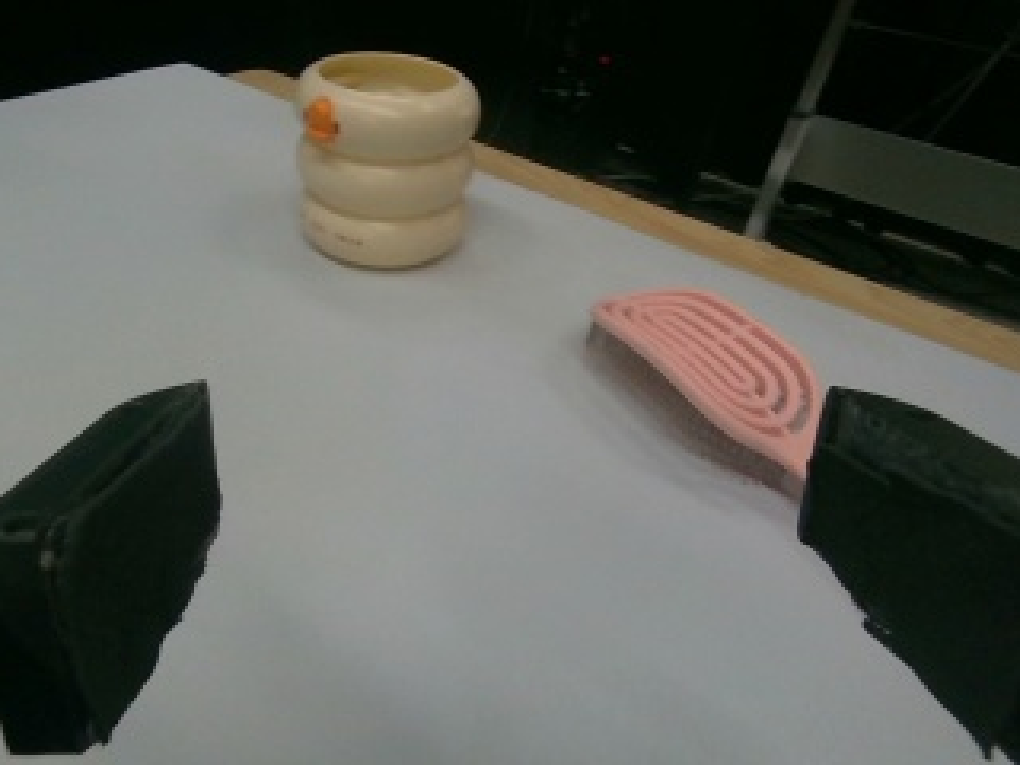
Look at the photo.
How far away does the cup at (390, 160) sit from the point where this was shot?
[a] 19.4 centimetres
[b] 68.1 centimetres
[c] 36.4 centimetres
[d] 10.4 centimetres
[c]
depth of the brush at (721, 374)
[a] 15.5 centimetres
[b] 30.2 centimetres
[b]
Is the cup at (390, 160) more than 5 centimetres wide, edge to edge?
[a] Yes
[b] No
[a]
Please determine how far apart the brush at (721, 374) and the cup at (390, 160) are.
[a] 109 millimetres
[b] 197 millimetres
[b]
